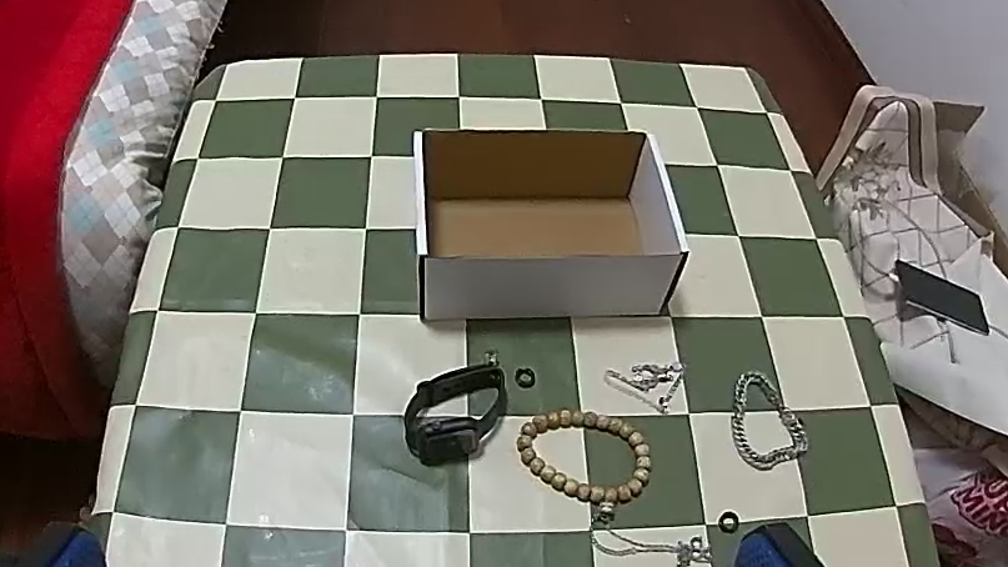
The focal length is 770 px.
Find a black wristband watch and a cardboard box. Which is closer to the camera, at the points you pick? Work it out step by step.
Black wristband watch: pixel (447, 440), depth: about 46.6 cm
Cardboard box: pixel (531, 220), depth: about 59.2 cm
Depths: 46.6 < 59.2
Answer: black wristband watch
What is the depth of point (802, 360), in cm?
51.7
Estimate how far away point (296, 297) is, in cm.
55.1
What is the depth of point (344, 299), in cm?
55.1
